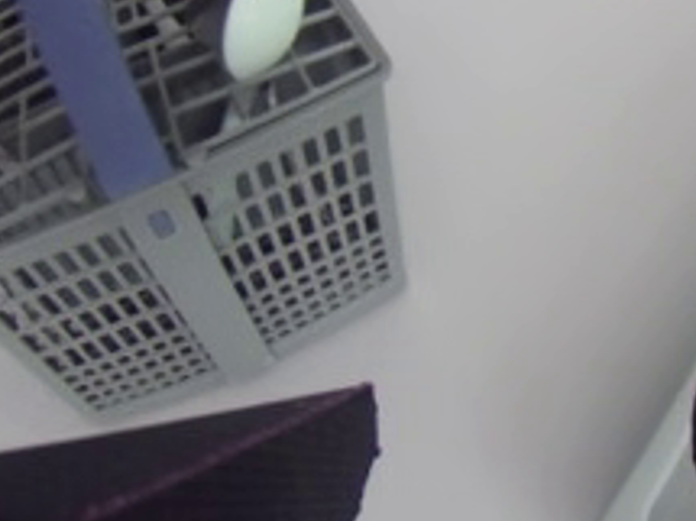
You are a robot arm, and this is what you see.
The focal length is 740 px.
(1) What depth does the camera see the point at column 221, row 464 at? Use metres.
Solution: 0.071 m
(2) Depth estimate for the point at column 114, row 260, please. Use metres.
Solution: 0.214 m
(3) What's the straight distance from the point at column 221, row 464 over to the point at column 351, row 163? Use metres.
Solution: 0.163 m
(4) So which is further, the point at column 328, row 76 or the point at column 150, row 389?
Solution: the point at column 150, row 389
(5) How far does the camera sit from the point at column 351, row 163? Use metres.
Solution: 0.226 m
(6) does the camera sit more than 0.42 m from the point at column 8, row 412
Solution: nope
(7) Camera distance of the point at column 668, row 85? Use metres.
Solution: 0.337 m
